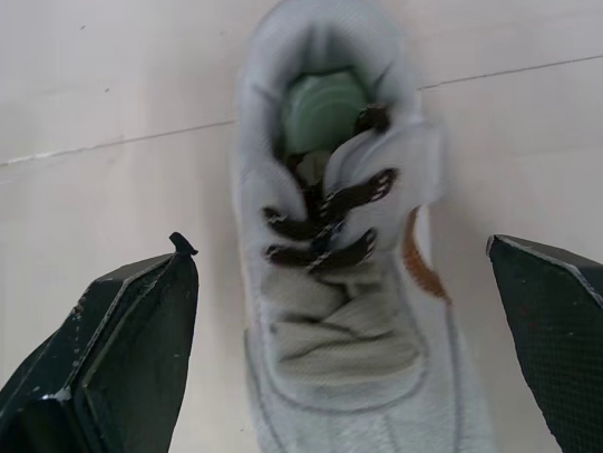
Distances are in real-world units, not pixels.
Q1. Between the point at (x=152, y=289) and the point at (x=143, y=116), how far is it?
A1. Around 0.128 m.

Q2. Find how much deeper the point at (x=322, y=431) is than the point at (x=152, y=289) in this image.
A2. Around 0.030 m.

Q3. Say whether the point at (x=143, y=116) is located less than 0.1 m from the camera that shot this. Yes or no?
A3. No.

Q4. How far back from the lens is the point at (x=262, y=104)?
A4. Around 0.128 m.

Q5. Is the separation between the point at (x=35, y=266) and the camera under 0.22 m? Yes or no?
A5. Yes.

Q6. The point at (x=398, y=444) is how far from the point at (x=35, y=266)?
A6. Around 0.151 m.

